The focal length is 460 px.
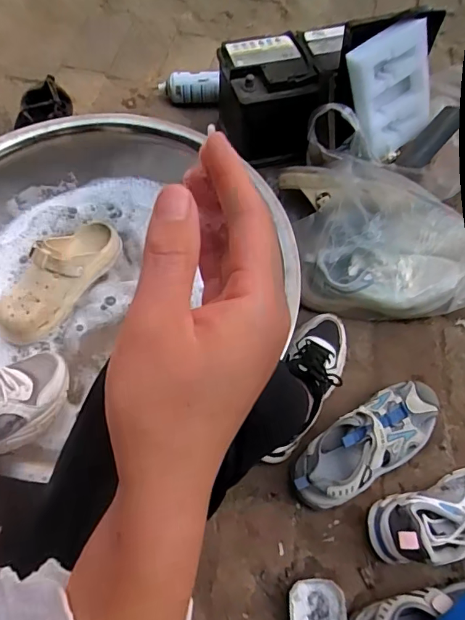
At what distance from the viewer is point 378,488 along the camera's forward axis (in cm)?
69.8

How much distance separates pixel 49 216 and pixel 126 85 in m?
0.41

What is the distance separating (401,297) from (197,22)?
2.764 feet

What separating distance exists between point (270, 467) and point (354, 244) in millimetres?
380

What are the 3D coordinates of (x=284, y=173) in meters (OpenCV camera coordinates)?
(0.097, -0.255, 0.860)

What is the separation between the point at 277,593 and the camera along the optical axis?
0.65 meters

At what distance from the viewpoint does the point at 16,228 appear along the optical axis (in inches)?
33.32

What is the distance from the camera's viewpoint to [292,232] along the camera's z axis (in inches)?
28.28

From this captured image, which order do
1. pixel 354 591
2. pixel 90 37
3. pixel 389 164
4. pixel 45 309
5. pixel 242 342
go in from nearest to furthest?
pixel 242 342 < pixel 354 591 < pixel 45 309 < pixel 389 164 < pixel 90 37

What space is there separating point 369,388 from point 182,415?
66.1 centimetres

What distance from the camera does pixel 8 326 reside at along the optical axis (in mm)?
726

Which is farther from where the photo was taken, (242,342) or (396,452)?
(396,452)

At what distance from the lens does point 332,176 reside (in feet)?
2.64

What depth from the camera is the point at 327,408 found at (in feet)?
2.49

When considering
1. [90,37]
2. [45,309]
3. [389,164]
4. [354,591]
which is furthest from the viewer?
[90,37]

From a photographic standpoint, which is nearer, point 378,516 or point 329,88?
point 378,516

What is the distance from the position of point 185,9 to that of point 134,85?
0.882 feet

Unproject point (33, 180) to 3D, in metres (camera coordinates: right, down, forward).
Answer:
(-0.361, -0.235, 0.838)

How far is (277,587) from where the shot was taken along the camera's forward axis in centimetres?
65.4

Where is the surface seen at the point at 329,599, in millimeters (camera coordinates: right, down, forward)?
(134, 400, 634)

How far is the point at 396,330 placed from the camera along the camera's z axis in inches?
32.17

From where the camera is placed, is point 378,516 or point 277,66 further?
point 277,66

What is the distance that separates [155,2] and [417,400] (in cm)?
113.9
